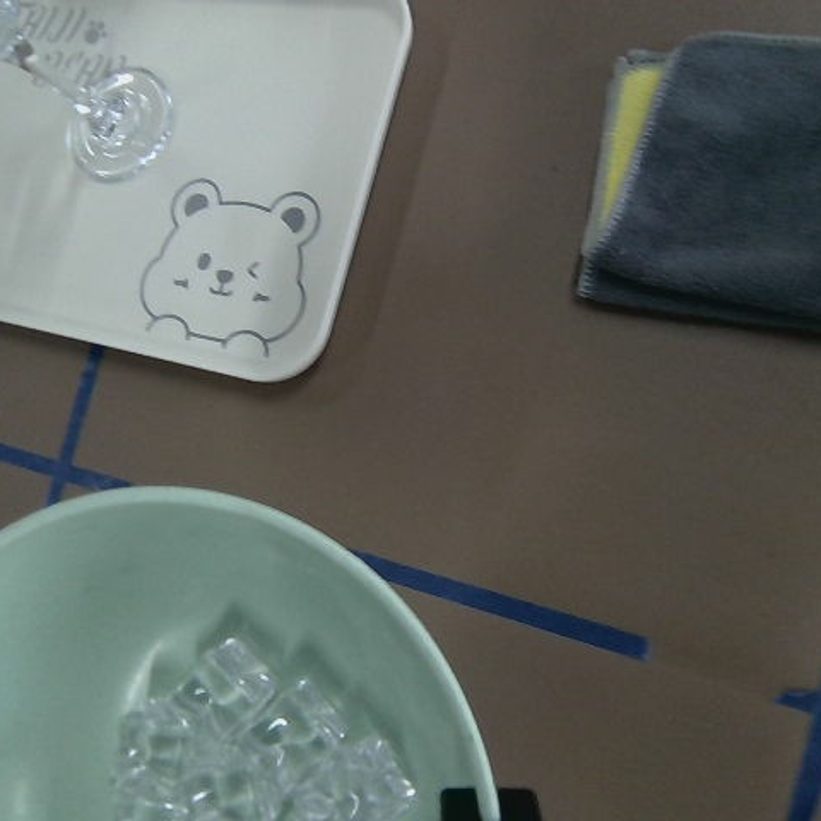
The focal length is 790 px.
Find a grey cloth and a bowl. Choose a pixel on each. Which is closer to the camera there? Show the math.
Grey cloth: pixel (761, 180), depth ≈ 33.5 cm
Bowl: pixel (77, 601), depth ≈ 18.9 cm
Comparison: 18.9 < 33.5
Closer: bowl
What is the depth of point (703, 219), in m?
0.339
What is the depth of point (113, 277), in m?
0.446
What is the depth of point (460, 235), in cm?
39.0
